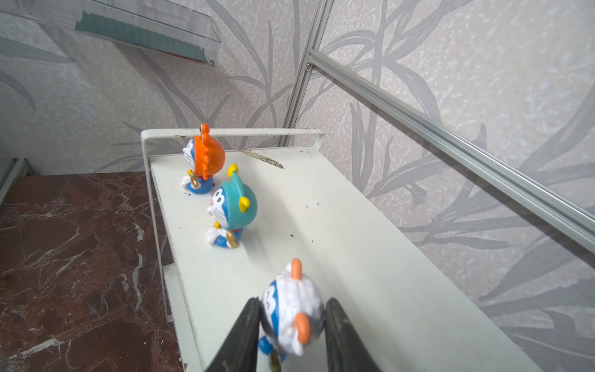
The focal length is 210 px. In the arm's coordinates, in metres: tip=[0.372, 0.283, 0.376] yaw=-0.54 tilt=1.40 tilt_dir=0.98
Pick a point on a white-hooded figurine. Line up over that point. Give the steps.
White-hooded figurine: at (292, 304)
Where the gripper would land: (287, 307)
Offset right in the picture ≈ -0.002 m
Offset up in the picture ≈ -0.005 m
Picture right, in the arm's axes = (cos(yaw), sin(yaw)) = (cos(-0.54), sin(-0.54)) = (0.858, -0.514)
Picture up, in the arm's axes = (-sin(yaw), cos(yaw)) = (0.514, 0.858)
Move = offset right × picture right + offset up × picture up = -0.002 × (0.858, -0.514) + (-0.005) × (0.514, 0.858) = (-0.004, -0.003) m
Goal = tip + move = (0.372, 0.283) + (-0.004, -0.003) = (0.368, 0.280) m
Length of the move = √((-0.004)² + (-0.003)²) = 0.005 m
Lined up before the move (within 0.02 m)? 0.005 < 0.02, so yes
